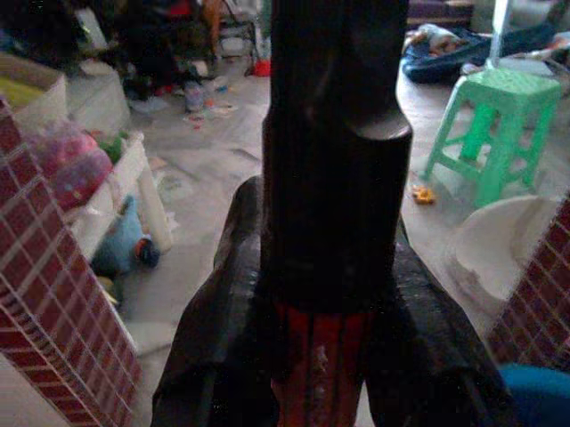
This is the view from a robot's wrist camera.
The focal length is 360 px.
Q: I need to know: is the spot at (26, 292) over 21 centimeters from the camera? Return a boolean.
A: true
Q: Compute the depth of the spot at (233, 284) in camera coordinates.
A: 6.3 centimeters
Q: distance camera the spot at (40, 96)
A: 84.3 centimeters
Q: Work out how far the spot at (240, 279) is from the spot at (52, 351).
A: 63.8 centimeters
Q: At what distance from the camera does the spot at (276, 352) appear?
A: 6.8 centimeters
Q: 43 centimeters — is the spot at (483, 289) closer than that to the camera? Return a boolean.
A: false
